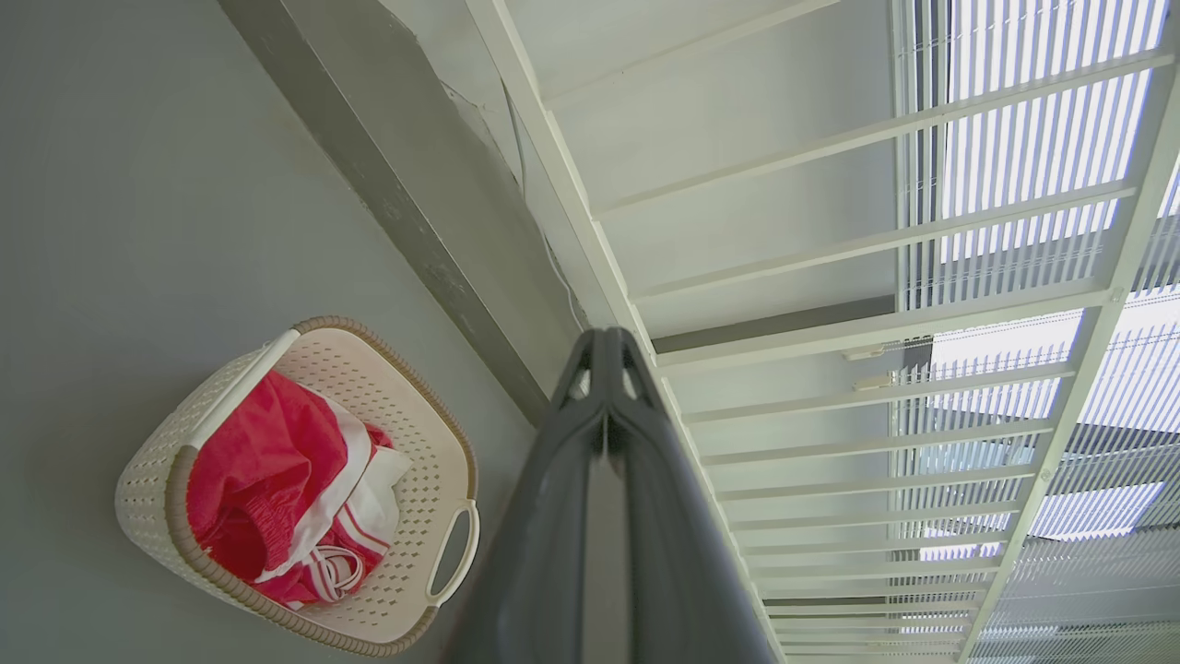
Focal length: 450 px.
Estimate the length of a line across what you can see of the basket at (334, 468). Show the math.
Real span ≈ 24.6 cm
Endpoints: (234, 604), (409, 369)
Span in the image = √((409 - 234)² + (604 - 369)²) = 293 px
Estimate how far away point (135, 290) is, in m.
0.381
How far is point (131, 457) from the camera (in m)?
0.352
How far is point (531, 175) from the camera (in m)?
0.953
